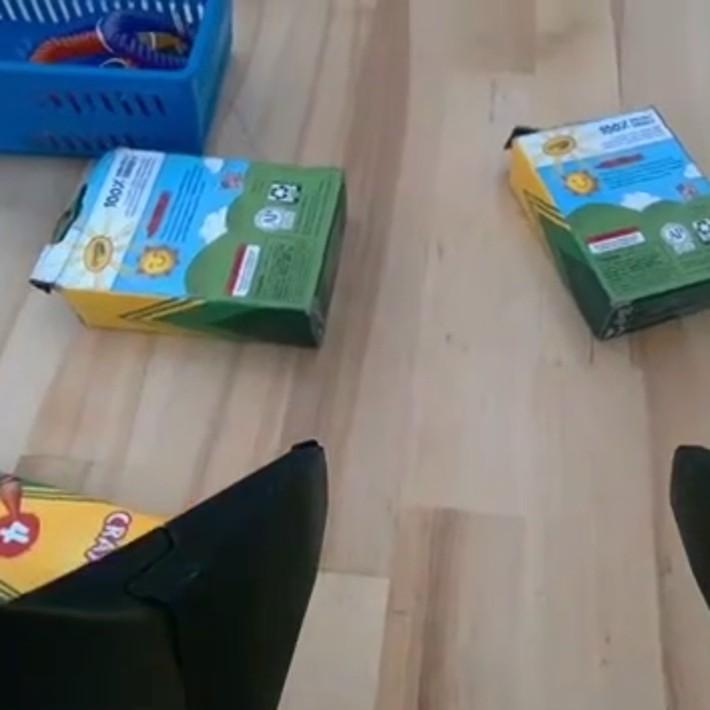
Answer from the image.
Q: The blue bin at [37, 119] stays where it is. Does the box at [656, 257] need to be moved left or right to reach it?
A: Left.
Q: Does a 0.1 metres forward stroke of the gripper leave the fingertips short of the blue bin at [37, 119]? Return a boolean.
A: True
Q: Would the fingertips go beyond being level with the box at [656, 257] if the gripper moved 0.39 metres the way it points? Return a boolean.
A: True
Q: If someone slid the blue bin at [37, 119] over to the box at [656, 257], would it travel up or down in the frame?
A: Down.
